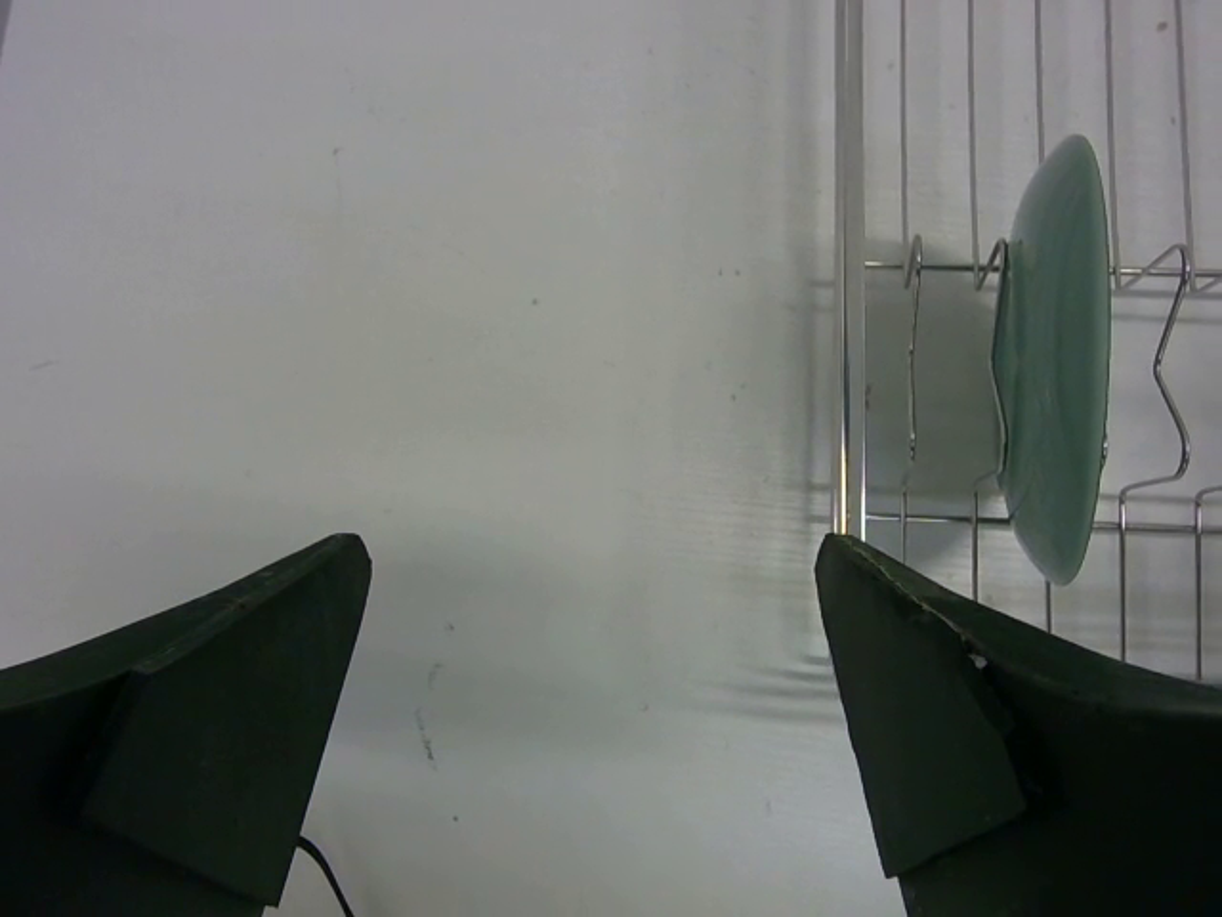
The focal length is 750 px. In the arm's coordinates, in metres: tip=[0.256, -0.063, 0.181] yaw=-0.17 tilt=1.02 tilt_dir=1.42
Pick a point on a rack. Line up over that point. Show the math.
Rack: at (1169, 277)
Going straight down, the gripper lands at: (617, 561)
Error right in the image: about 0.250 m
Error up in the image: about 0.124 m
Image right, in the arm's axes = (cos(yaw), sin(yaw)) = (cos(-0.17), sin(-0.17)) = (0.986, -0.169)
Image up, in the arm's axes = (-sin(yaw), cos(yaw)) = (0.169, 0.986)
Move = error right * image right + error up * image up = 0.250 * (0.986, -0.169) + 0.124 * (0.169, 0.986) = (0.267, 0.080) m
New position = tip + move = (0.256, -0.063) + (0.267, 0.080) = (0.523, 0.017) m
Distance to move = sqrt(0.267^2 + 0.080^2) = 0.279 m
Lined up before the move (within 0.02 m)? 0.279 >= 0.02, so no
